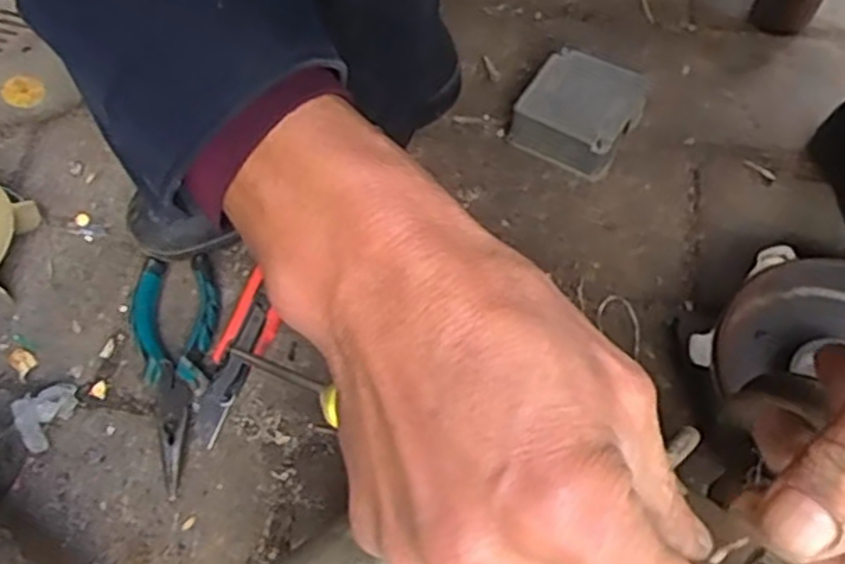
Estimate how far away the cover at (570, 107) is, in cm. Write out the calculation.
Edge pixels: (527, 85), (629, 130)
Real span ≈ 7.9 cm
Span in the image = √((629 - 527)² + (130 - 85)²) = 111 px
Focal length ≈ 780 px
Depth = focal length × real span / span in the image = 780 × 7.9 / 111 = 55.5 cm
